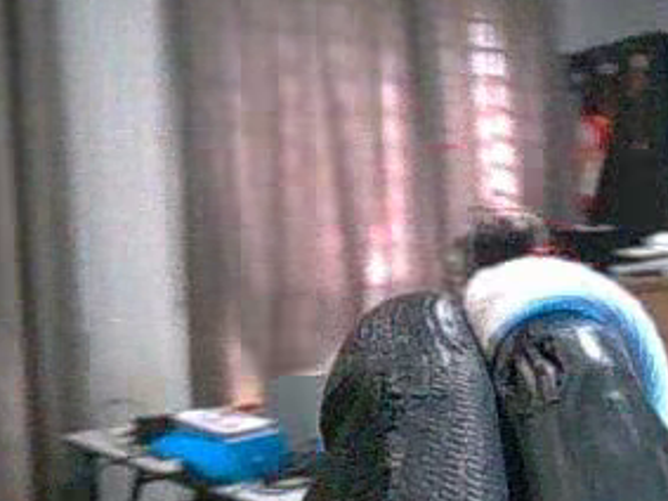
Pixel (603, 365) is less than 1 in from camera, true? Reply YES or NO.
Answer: NO.
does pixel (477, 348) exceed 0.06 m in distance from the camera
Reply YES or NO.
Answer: YES.
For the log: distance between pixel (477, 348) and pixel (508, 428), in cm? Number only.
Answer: 1.0
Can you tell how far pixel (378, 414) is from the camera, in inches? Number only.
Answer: 2.8
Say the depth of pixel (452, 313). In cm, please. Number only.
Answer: 8.7
